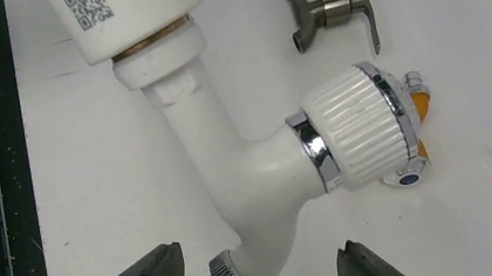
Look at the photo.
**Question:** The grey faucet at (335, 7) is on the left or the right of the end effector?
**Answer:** Right

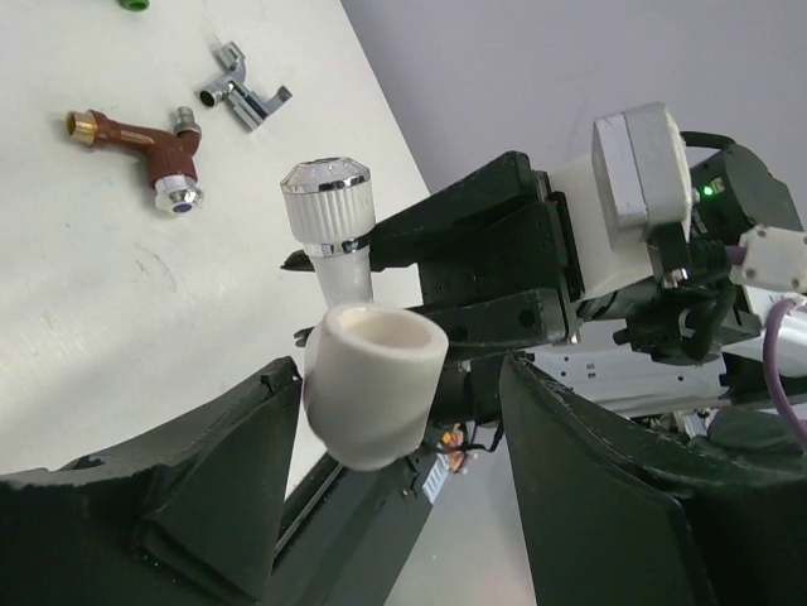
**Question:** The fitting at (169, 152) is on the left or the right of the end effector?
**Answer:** Left

